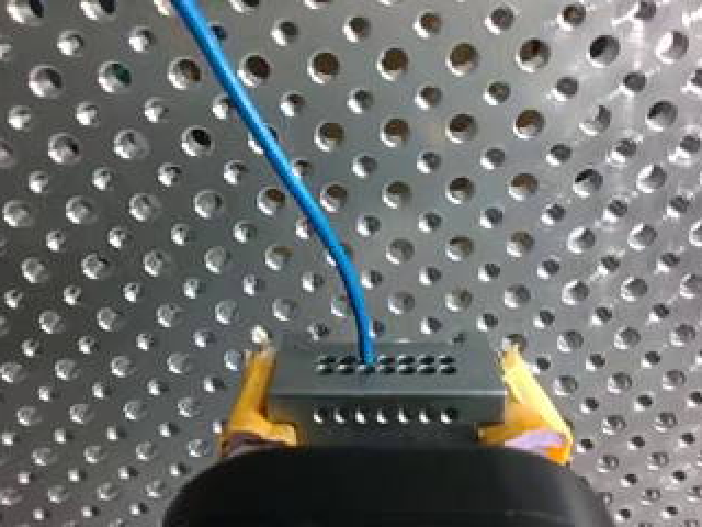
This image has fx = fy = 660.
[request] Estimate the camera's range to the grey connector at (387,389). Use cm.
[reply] 11.3 centimetres
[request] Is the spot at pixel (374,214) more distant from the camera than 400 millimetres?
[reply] no
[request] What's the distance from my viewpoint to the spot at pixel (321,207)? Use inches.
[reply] 8.4 inches
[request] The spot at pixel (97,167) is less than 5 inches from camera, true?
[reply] no
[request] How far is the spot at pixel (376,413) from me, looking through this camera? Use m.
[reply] 0.114 metres
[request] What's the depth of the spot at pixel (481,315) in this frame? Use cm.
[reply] 23.0 centimetres
